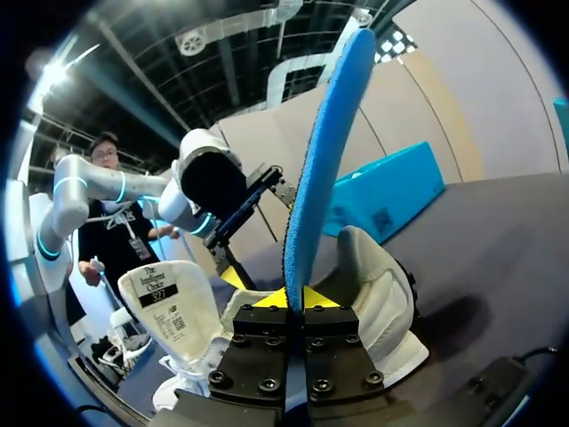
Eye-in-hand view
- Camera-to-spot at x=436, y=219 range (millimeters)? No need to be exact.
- The spot at x=436, y=219 sits about 297 mm away.
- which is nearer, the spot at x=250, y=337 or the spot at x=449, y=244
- Closer: the spot at x=250, y=337
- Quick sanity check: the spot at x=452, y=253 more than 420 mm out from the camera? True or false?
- false
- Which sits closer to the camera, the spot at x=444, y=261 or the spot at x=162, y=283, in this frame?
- It looks like the spot at x=162, y=283 is nearer.
